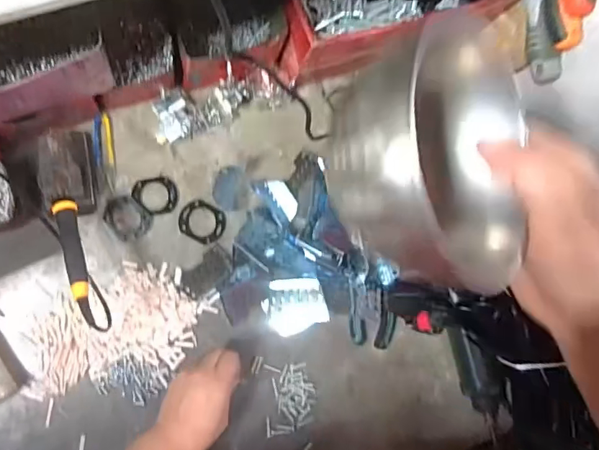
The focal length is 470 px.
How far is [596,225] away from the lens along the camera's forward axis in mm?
240

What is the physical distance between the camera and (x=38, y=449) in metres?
0.507

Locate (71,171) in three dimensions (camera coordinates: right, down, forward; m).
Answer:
(-0.280, -0.066, 0.535)

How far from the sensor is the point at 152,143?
584 mm

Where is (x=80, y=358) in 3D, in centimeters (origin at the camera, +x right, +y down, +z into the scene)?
(-26.4, 16.2, 52.8)

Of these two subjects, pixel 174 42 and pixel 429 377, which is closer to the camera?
pixel 174 42

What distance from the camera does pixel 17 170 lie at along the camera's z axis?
537 mm

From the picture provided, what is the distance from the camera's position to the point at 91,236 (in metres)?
0.554

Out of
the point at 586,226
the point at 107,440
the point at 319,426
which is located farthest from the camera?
the point at 319,426

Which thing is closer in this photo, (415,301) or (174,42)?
(174,42)

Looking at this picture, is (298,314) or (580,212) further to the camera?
(298,314)

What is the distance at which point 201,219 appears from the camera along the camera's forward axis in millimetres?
588

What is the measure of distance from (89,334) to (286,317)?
0.786 ft

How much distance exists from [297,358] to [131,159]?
325 millimetres

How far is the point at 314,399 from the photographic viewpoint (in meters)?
0.591

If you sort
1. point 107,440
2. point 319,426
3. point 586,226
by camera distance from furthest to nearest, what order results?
point 319,426 → point 107,440 → point 586,226

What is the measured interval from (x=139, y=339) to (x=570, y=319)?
17.26 inches

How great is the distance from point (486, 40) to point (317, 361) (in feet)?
1.512

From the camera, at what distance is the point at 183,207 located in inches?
23.02

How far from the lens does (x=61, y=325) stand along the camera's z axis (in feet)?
1.721

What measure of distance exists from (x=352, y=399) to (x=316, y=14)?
0.471 m

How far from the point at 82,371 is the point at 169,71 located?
37.7 cm

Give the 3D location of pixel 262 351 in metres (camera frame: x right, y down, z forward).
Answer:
(-0.050, 0.156, 0.587)
